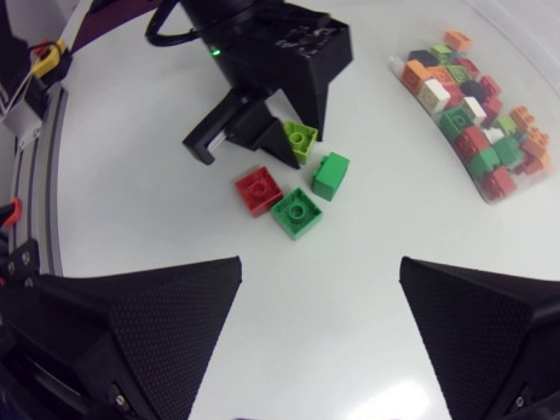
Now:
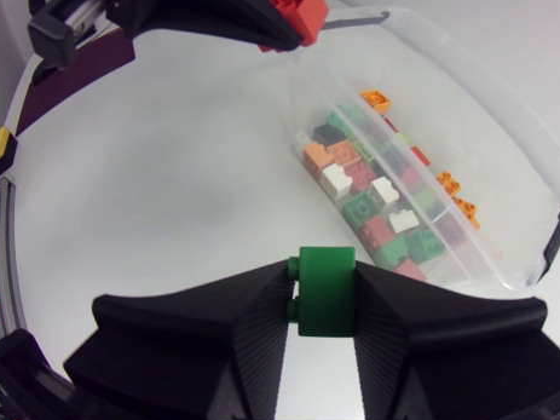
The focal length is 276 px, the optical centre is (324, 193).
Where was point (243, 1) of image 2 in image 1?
moved
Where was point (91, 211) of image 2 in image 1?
[166, 108]
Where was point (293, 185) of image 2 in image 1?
[389, 99]
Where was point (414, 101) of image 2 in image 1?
[493, 44]
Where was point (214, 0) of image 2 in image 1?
moved
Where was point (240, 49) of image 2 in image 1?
out of view
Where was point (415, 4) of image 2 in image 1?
out of view
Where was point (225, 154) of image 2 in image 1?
hidden
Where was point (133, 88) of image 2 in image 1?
hidden
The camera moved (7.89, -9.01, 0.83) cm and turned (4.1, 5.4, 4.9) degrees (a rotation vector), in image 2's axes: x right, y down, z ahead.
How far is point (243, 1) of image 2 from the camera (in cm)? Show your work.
In image 1: it moved, so can't triangulate
Depth ≈ 8.2 cm
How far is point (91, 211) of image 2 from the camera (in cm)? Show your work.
In image 1: (166, 108)
Lens distortion: too large to triangulate
Depth ≈ 26.7 cm
